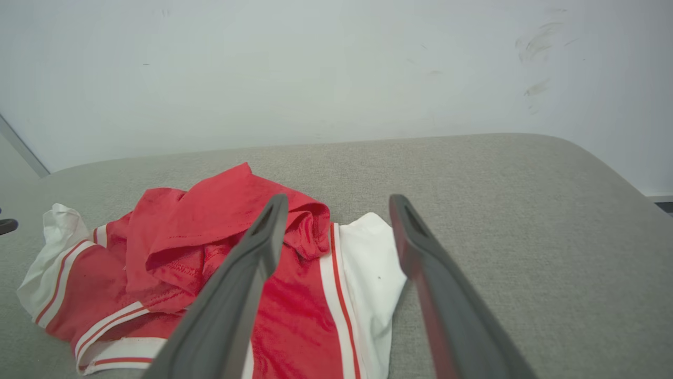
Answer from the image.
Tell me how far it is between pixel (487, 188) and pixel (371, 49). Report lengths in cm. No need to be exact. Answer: 37
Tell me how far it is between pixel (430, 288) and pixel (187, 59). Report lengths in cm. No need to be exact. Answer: 69
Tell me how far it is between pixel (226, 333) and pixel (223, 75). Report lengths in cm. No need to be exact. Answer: 64
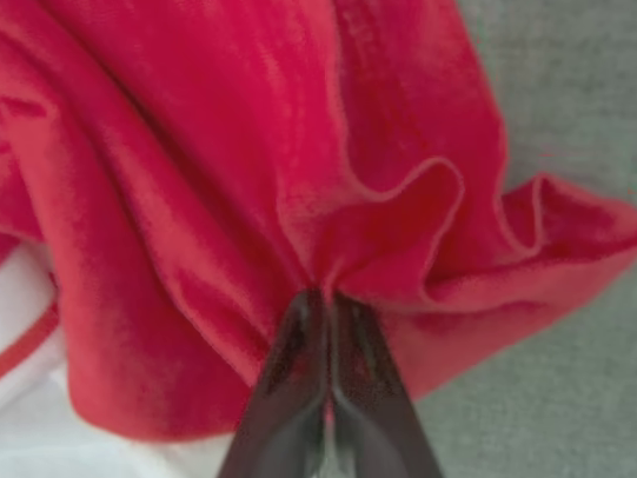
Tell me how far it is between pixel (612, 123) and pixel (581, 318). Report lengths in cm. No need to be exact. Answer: 3
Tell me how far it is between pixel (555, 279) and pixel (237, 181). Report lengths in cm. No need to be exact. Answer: 6
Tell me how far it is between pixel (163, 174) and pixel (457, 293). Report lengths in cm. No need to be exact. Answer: 6
